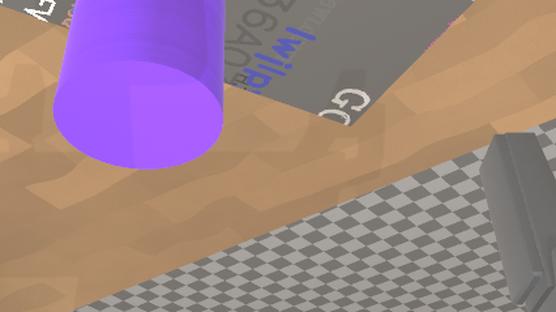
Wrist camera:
Prompt: Which is closer to the manipulator's fingertips, the surface at 299,175 or the cylinder at 150,9?
Response: cylinder at 150,9

